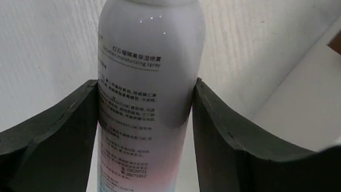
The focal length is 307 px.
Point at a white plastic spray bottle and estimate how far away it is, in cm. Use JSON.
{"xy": [152, 33], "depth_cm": 10.6}
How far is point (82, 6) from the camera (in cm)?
20.9
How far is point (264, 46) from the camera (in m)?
0.214
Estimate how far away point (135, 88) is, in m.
0.117
